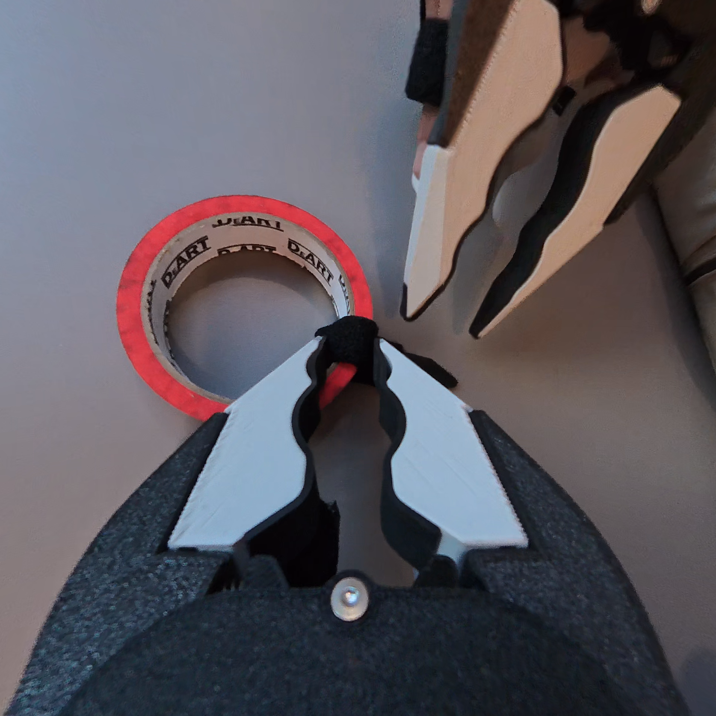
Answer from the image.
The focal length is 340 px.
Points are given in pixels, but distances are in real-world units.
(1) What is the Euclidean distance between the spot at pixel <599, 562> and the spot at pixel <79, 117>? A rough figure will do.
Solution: About 10 in
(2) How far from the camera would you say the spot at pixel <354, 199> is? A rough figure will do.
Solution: About 8 in
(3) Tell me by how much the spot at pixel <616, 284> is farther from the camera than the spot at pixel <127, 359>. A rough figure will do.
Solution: About 4 in
